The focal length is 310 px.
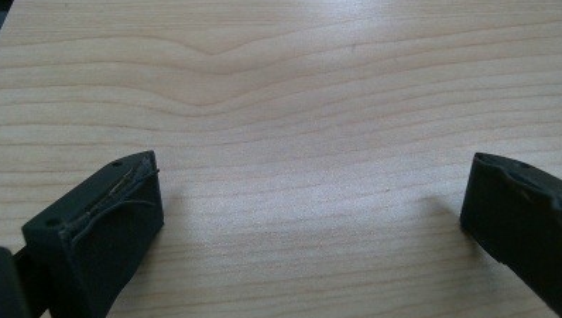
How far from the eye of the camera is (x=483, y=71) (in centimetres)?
16.2

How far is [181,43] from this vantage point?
169mm

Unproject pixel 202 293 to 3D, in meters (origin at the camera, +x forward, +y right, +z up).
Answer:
(0.114, -0.029, -0.050)

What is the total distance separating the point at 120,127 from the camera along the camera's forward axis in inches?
5.71

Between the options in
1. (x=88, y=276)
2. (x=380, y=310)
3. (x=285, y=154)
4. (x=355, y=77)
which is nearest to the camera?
(x=88, y=276)

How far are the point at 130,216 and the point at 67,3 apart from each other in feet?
0.584

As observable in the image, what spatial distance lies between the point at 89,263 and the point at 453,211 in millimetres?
130

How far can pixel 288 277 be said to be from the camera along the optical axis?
116 millimetres

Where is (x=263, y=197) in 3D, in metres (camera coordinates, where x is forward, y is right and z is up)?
(0.130, -0.007, -0.016)

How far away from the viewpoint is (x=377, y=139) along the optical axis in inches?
5.65

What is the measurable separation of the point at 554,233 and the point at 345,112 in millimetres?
96

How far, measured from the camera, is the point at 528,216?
0.071 metres

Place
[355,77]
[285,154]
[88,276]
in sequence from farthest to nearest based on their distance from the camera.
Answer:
[355,77] → [285,154] → [88,276]

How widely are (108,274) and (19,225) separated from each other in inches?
3.41

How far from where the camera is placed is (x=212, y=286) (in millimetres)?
115

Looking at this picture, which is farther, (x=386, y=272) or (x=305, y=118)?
(x=305, y=118)

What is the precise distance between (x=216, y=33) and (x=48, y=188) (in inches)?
4.49

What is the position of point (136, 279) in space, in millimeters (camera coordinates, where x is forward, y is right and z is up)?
(115, -55, -46)

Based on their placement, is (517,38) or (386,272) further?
(517,38)

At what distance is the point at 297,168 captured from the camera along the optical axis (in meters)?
0.136

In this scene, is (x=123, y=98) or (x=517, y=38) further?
(x=517, y=38)

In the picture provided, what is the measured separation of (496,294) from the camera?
11.4 cm

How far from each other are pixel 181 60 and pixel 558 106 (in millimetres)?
195
